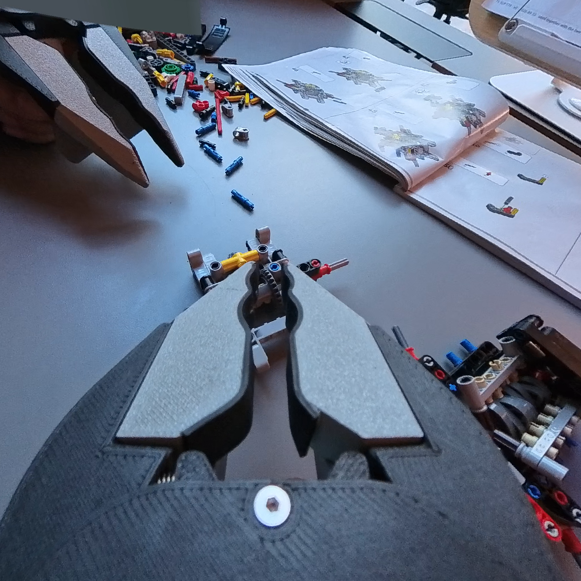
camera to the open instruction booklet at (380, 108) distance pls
13.9 in.

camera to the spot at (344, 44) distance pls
18.8 in.

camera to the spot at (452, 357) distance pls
7.5 in.

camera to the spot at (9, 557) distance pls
1.7 in.

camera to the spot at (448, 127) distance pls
12.6 in.

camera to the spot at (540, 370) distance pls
6.7 in.

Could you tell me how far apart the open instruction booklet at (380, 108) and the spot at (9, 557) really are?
16.4 in.

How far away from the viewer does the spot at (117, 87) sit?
8.5 in.

